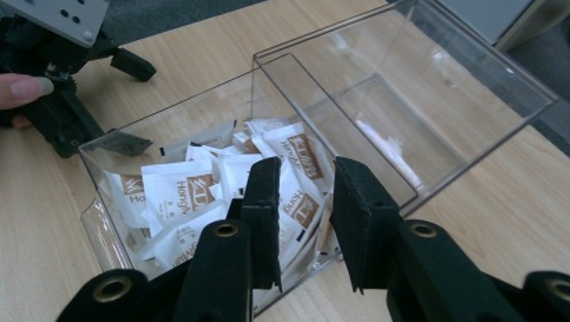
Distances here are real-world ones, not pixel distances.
[INFO] Euclidean distance the spot at pixel (363, 249) to the spot at pixel (217, 89): 17.2 cm
[INFO] Euclidean distance the spot at pixel (498, 73) to the spot at pixel (435, 83): 7.2 cm
[INFO] Euclidean distance the spot at pixel (518, 158) to the spot at pixel (507, 163): 1.9 cm
[INFO] depth at the spot at pixel (363, 249): 7.7 cm
[INFO] camera-to-spot at pixel (237, 246) distance: 6.4 cm
[INFO] the spot at pixel (498, 73) depth: 26.4 cm
[INFO] shallower of the spot at pixel (518, 158) and the spot at pixel (217, 89): the spot at pixel (217, 89)
